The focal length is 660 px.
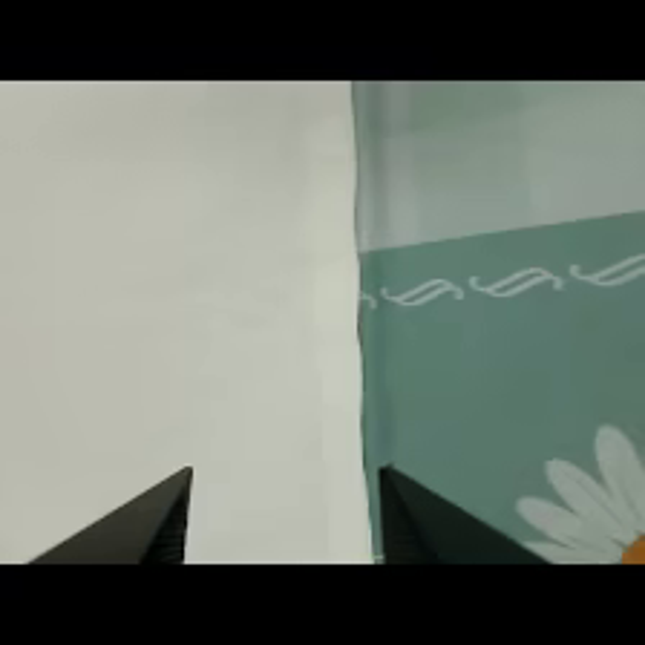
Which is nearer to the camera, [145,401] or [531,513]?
[531,513]

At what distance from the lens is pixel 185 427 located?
326mm

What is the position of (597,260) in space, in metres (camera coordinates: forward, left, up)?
(0.229, -0.110, 0.034)

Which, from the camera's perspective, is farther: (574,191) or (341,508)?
(341,508)

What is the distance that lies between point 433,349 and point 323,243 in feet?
0.204

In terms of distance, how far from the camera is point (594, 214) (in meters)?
0.225

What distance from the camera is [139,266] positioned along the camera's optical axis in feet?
1.040

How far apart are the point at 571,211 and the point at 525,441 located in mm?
87

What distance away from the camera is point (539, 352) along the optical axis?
0.804 feet

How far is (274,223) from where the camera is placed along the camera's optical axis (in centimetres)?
27.9

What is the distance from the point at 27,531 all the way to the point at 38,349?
4.57 inches

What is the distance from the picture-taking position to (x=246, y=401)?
30.8 centimetres

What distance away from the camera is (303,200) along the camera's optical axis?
0.271 metres

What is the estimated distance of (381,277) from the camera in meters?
0.265

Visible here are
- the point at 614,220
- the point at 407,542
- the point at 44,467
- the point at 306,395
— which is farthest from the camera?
the point at 44,467

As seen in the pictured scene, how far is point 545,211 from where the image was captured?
9.12 inches

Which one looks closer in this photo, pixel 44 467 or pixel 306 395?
pixel 306 395

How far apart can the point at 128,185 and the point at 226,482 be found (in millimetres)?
149

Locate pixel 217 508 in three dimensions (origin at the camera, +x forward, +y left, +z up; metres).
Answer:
(0.328, 0.031, -0.074)

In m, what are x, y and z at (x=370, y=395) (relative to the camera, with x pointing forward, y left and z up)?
(0.280, -0.038, -0.016)

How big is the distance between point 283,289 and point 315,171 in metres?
0.051

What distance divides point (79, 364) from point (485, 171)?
0.730 ft

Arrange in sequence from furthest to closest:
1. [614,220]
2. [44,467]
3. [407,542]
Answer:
[44,467], [614,220], [407,542]
